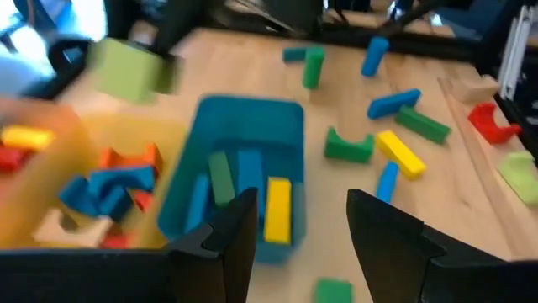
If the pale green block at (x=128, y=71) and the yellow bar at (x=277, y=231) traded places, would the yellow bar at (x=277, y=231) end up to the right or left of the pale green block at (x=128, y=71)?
Left.
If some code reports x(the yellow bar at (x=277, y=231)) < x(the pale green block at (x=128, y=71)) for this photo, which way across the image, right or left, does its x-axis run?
Left.
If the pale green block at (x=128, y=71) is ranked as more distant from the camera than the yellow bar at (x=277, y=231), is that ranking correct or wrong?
Wrong.
